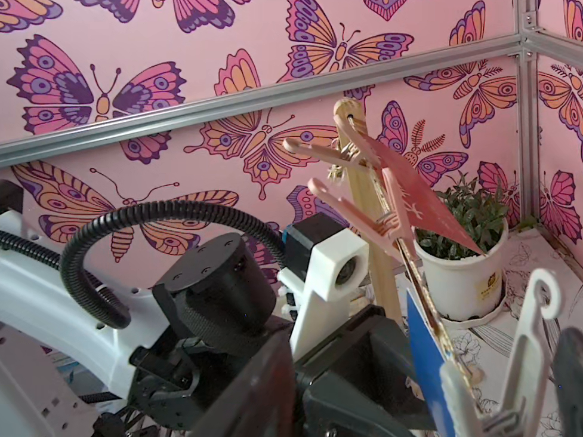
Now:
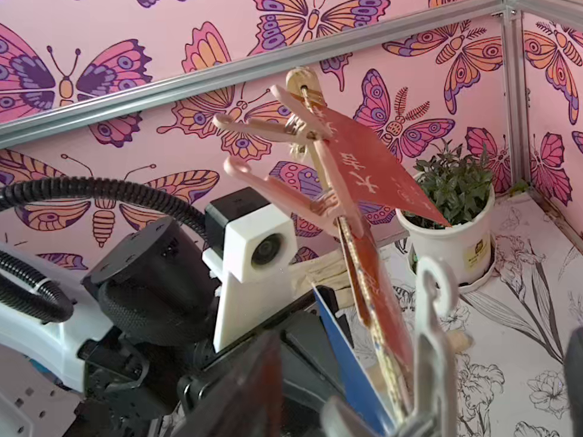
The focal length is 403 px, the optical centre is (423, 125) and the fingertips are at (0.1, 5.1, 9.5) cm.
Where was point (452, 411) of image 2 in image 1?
[536, 410]
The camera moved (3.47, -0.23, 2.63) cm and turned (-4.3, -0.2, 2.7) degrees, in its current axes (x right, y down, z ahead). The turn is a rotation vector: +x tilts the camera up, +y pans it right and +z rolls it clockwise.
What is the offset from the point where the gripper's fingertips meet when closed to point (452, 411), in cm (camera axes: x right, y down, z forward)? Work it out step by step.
In image 1: (536, 410)
Lens distortion: small
Corrected for the turn = (536, 410) rotated by (4.3, 0.2, -2.7) degrees = (544, 362)
Parallax in x = 544 - 452 = 92 px
Pixels from centre = 544 - 423 = 121 px
Depth = (focal length * move right - pixels from centre * move ahead) / parallax = (403 * 3.47 - 121 * 2.63) / 92 = (1398.41 - 318.23) / 92 = 1080.18 / 92 = 11.7 cm
Right of the camera ≈ 0.8 cm
Down from the camera ≈ 7.8 cm
Offset = (right, down, depth) - fingertips = (0.8, 7.8, 11.7) - (0.1, 5.1, 9.5) = (0.7, 2.7, 2.2) cm
Would the fingertips close on that exact spot? no
